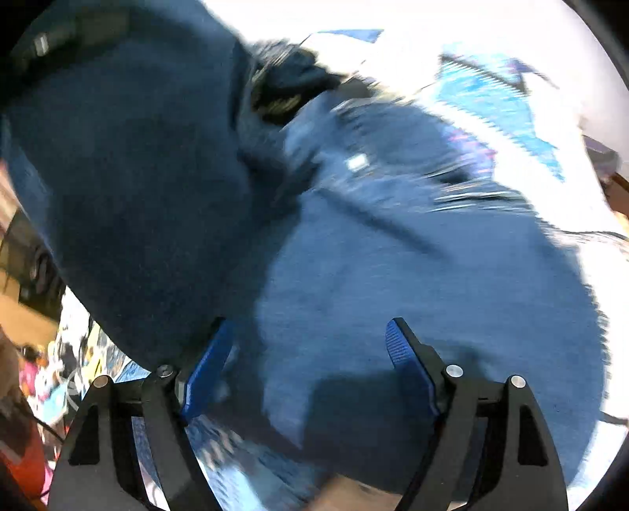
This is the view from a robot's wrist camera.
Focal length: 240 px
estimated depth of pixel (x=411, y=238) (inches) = 6.0
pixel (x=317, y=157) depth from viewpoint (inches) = 8.2
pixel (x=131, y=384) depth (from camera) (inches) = 2.4
